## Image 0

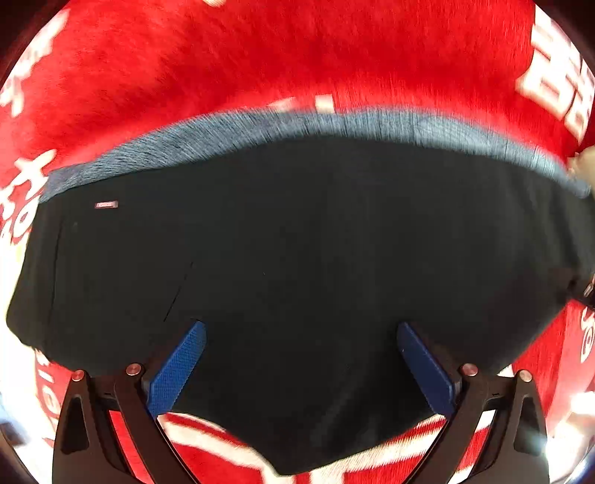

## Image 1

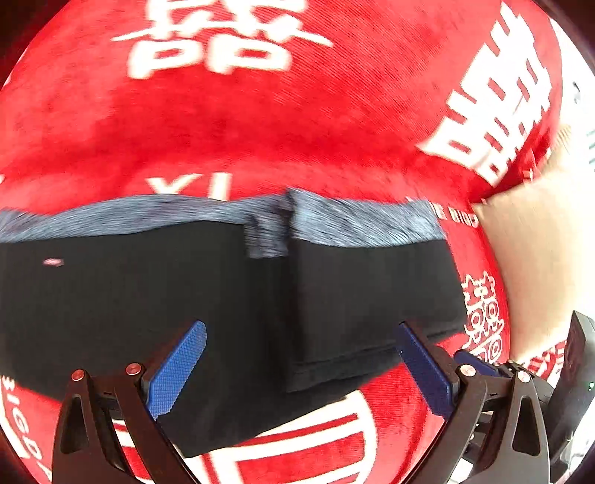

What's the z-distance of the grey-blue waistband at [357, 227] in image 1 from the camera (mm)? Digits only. 214
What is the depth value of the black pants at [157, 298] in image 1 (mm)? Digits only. 170
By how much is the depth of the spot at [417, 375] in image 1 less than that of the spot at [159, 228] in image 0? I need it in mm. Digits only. 47
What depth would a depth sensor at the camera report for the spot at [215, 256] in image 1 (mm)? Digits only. 194
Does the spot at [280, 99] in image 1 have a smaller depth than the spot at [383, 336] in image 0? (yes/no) No.
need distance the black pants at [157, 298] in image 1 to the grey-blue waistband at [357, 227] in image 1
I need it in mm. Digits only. 194
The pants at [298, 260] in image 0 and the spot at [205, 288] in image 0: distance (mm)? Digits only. 55
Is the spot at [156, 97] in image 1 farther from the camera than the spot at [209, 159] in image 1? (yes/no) No.
